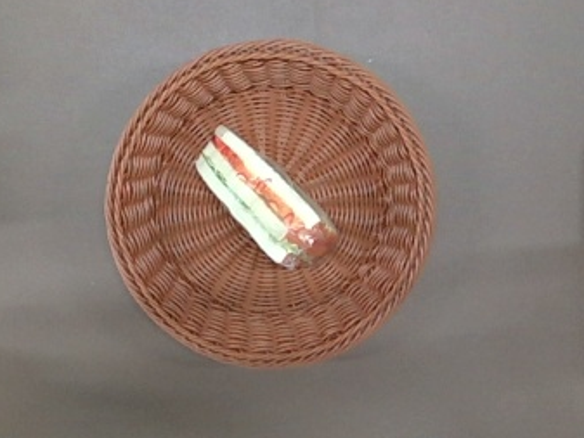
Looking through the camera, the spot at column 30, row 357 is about 630 mm away.
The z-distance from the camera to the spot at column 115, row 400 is 639 mm.
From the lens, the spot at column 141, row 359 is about 635 mm away.
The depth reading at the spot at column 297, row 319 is 610 mm.
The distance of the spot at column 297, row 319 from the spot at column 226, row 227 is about 106 mm.
